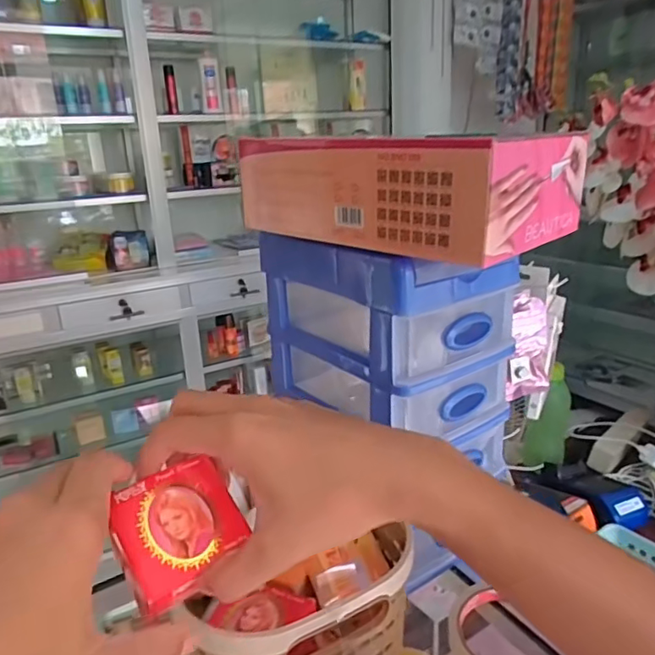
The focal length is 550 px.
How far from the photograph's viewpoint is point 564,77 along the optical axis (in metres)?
2.409

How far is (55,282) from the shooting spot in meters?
1.612

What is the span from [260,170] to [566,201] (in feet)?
0.693

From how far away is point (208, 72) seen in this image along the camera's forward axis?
1.734m

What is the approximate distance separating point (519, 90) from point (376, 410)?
2352 millimetres

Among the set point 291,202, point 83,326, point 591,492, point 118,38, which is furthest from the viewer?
point 118,38

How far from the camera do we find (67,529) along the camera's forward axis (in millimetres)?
198

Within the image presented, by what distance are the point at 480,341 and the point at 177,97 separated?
1.620 meters

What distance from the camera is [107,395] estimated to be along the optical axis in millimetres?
1708

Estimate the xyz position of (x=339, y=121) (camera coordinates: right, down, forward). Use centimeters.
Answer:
(4.6, -76.9, 206.7)

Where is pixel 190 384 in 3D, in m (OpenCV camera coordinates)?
(-0.417, 0.174, 1.691)

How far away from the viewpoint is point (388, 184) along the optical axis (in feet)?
1.092

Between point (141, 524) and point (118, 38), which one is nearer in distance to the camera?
point (141, 524)

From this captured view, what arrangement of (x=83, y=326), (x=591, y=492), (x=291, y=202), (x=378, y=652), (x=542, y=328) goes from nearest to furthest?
(x=378, y=652) < (x=291, y=202) < (x=542, y=328) < (x=591, y=492) < (x=83, y=326)

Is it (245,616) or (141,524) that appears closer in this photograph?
(141,524)

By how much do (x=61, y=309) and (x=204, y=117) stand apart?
772 mm

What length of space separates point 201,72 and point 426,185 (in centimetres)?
164.6

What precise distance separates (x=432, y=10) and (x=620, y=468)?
178.3cm

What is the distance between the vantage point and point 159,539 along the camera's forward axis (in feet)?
0.867

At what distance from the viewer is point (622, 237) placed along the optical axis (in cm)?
98.4

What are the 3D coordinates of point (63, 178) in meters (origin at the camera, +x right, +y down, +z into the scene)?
(-0.757, -0.427, 1.585)

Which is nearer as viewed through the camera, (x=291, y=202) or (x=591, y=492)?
(x=291, y=202)

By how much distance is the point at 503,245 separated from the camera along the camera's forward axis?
31.6cm
